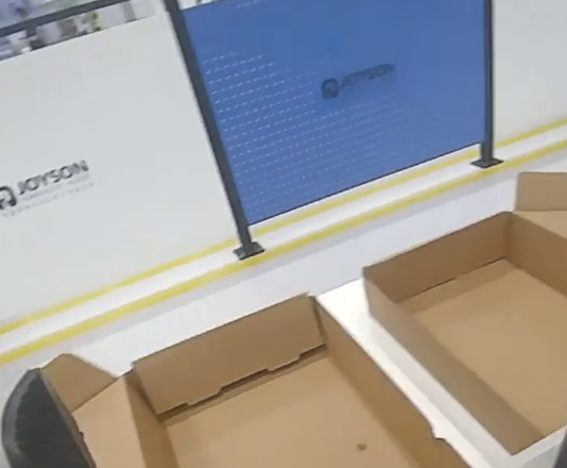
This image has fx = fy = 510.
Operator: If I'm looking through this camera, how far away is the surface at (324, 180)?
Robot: Looks like 276.9 cm.
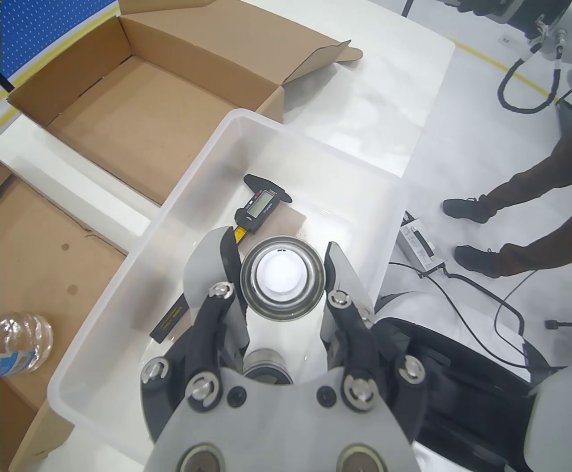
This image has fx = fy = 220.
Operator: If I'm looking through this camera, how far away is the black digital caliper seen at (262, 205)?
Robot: Looks like 27.6 cm.
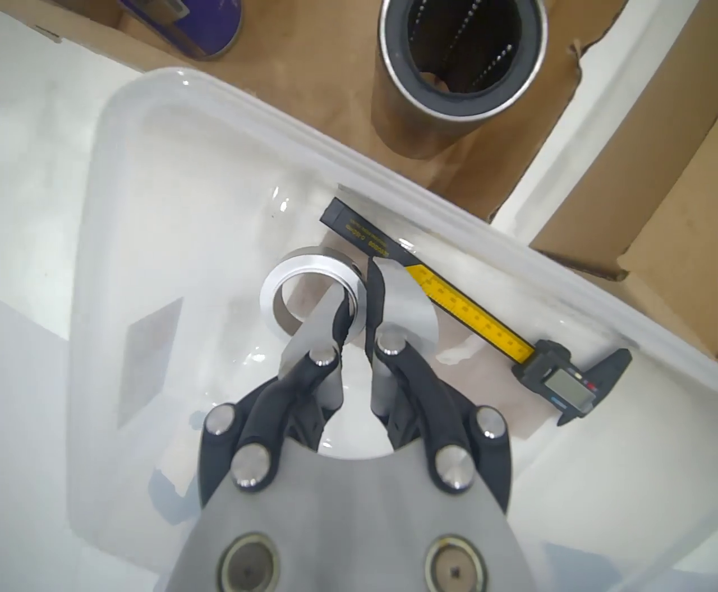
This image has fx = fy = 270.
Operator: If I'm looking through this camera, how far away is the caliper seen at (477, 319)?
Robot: Looks like 16.7 cm.
